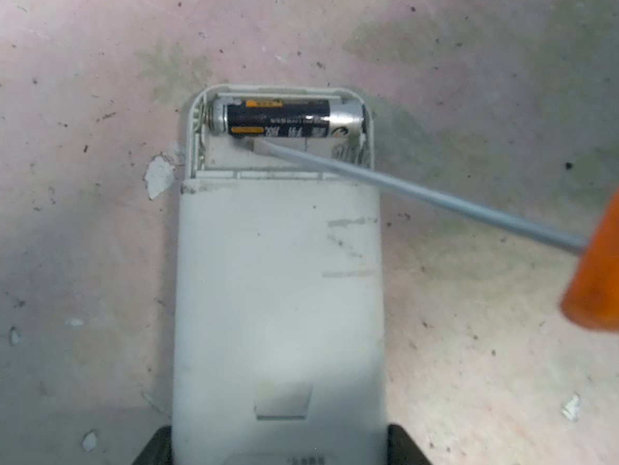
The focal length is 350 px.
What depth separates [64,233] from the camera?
9.7cm

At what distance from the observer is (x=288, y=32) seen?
0.375 ft

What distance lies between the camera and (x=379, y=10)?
119mm

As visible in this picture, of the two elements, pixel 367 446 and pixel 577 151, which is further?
pixel 577 151

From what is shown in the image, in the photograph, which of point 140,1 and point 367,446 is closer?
point 367,446

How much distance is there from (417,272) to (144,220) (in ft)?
0.267

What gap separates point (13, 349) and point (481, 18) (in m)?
0.171

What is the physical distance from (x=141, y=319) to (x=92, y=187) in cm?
4.0

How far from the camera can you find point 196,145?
91 mm

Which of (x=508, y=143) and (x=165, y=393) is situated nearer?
(x=165, y=393)

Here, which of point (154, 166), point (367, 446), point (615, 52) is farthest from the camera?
point (615, 52)

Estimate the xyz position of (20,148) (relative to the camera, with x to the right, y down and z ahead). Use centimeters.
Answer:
(-8.8, -2.4, 9.9)

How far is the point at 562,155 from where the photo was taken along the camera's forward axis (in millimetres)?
117

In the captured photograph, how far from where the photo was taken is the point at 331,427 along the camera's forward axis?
0.255ft

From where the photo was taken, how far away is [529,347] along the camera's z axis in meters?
0.106

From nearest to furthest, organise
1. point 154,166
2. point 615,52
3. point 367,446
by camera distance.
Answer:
1. point 367,446
2. point 154,166
3. point 615,52

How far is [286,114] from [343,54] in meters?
0.037

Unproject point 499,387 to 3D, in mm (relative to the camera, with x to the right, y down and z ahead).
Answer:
(52, 40, 103)

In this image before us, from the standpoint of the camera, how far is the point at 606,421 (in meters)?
0.105

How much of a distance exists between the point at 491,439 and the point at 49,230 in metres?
0.137

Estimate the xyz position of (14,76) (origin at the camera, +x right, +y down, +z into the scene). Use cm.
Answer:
(-9.2, -4.5, 10.2)

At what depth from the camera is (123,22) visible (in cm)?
10.9
